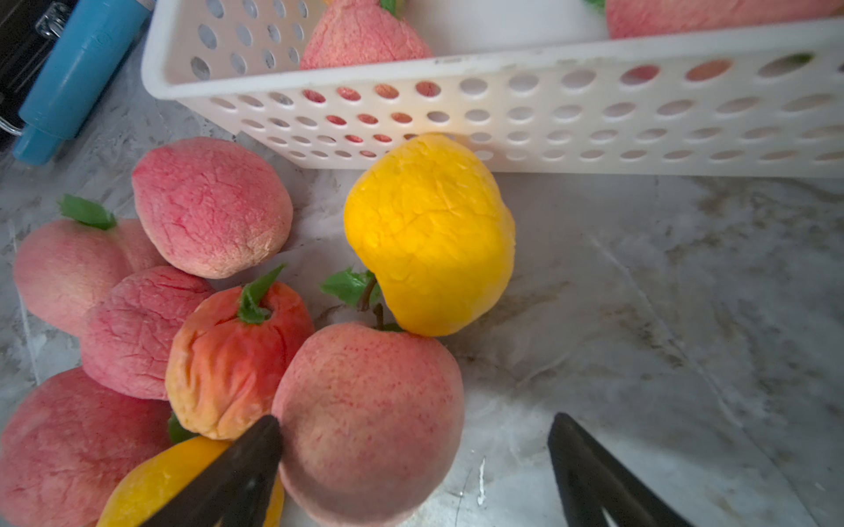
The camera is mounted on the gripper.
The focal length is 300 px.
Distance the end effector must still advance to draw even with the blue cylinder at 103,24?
~227 millimetres.
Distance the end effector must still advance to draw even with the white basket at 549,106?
~38 millimetres.
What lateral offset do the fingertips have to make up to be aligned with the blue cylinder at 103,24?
253 millimetres to the left.
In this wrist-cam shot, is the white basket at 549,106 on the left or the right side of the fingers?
Right.
